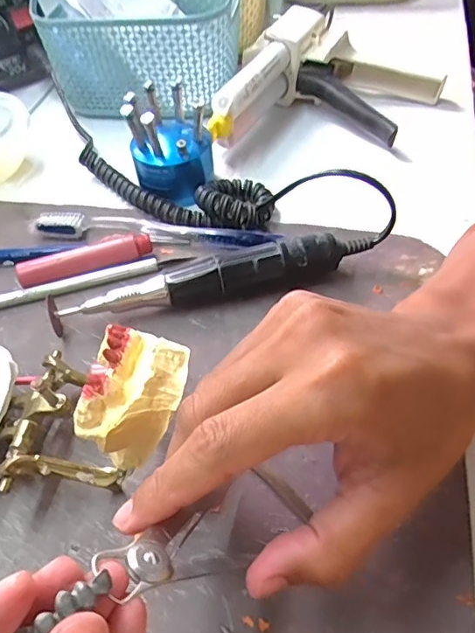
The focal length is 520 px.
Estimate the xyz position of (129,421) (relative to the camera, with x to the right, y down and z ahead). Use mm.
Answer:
(-41, 41, 194)

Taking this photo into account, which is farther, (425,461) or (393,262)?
(393,262)

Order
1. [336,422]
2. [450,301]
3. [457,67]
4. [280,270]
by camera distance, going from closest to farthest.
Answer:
[336,422], [450,301], [280,270], [457,67]

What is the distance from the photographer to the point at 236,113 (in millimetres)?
400

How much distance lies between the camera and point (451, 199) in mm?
571

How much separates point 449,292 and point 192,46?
301 millimetres

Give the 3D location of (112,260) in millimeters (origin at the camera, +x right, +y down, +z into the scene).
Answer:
(-82, -36, 343)

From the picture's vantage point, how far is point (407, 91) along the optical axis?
1.511 ft

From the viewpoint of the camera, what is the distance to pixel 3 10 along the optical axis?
493 millimetres

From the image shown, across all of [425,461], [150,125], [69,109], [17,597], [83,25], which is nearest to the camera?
[17,597]

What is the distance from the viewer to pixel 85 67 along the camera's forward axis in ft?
1.483

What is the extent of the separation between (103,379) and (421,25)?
622 millimetres

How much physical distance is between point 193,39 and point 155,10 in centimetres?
10.1

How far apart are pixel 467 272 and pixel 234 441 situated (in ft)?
0.520

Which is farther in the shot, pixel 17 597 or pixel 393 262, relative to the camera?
pixel 393 262

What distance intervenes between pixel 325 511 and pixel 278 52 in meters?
0.375

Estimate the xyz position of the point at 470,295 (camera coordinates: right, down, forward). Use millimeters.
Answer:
(104, -9, 236)

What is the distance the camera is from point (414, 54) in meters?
0.684

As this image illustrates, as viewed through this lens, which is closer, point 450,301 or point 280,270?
point 450,301

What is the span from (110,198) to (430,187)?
0.336 meters

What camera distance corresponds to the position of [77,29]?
1.400ft

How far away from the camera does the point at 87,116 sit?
488 mm

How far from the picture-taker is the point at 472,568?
213 millimetres
